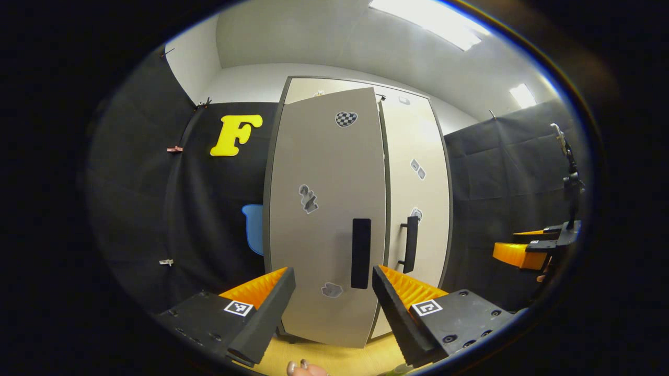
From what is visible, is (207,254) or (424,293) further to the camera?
(207,254)

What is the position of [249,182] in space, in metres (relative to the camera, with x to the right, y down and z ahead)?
(-0.434, -0.049, 0.785)

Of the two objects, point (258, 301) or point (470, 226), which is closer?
point (258, 301)

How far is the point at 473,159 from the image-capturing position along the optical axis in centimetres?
91.0

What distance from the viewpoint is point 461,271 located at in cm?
83.9

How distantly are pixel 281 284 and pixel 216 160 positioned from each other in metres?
0.90

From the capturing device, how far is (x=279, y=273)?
12.6 cm

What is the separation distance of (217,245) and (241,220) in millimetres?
220

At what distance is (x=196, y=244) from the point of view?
0.63 m

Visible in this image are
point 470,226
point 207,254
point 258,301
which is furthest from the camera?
point 470,226

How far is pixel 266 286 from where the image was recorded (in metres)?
0.10

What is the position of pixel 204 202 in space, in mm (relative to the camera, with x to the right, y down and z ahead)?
(-672, 72, 681)

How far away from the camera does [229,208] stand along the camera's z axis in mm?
733

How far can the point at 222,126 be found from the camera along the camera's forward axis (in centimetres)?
75.4

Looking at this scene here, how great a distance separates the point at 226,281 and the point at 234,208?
494mm

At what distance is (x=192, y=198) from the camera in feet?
2.14

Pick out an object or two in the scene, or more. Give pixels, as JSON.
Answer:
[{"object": "table", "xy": [334, 357]}]

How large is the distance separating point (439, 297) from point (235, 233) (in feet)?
2.92
